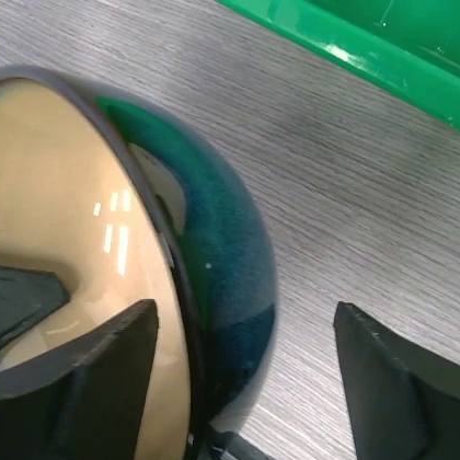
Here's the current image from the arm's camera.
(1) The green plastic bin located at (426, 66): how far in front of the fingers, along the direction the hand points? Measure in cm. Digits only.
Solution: 4
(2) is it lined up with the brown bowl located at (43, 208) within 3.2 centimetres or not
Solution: Nope.
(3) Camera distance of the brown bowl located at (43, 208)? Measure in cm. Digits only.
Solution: 15
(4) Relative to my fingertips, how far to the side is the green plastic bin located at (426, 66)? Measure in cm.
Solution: 5 to the right
